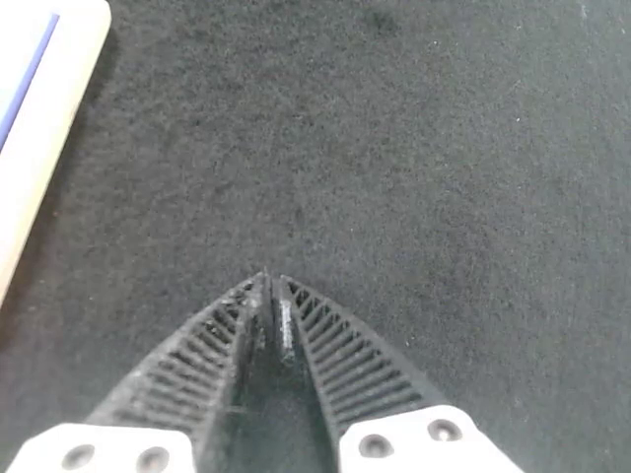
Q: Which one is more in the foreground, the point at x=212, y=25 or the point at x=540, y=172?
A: The point at x=212, y=25.
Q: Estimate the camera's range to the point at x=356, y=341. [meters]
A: 0.101 meters.
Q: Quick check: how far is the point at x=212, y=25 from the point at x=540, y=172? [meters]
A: 0.141 meters.
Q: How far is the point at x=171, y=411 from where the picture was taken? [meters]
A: 0.083 meters.
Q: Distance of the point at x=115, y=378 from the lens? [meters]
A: 0.123 meters.
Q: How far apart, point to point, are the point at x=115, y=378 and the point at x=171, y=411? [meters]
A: 0.049 meters.
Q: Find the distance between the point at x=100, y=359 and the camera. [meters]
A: 0.122 meters.
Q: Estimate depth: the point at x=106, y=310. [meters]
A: 0.125 meters.
